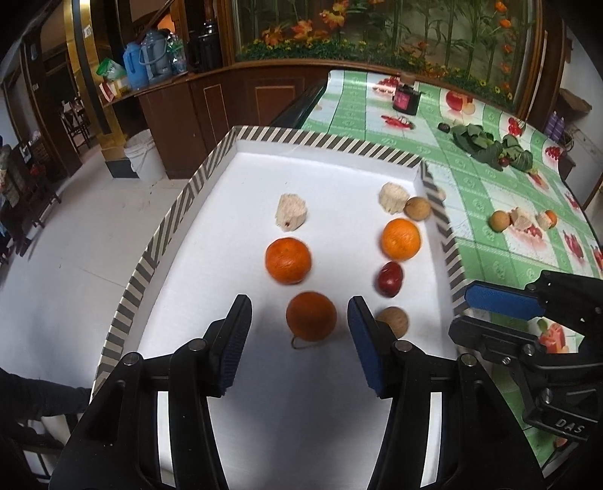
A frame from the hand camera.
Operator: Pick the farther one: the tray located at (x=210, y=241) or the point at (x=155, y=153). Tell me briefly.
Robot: Probably the point at (x=155, y=153).
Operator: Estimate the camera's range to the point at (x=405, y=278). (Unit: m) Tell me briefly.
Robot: The depth is 0.17 meters.
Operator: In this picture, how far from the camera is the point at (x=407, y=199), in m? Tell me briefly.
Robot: The depth is 0.20 meters.
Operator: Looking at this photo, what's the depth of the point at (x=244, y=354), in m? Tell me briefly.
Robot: Roughly 0.14 meters from the viewpoint.
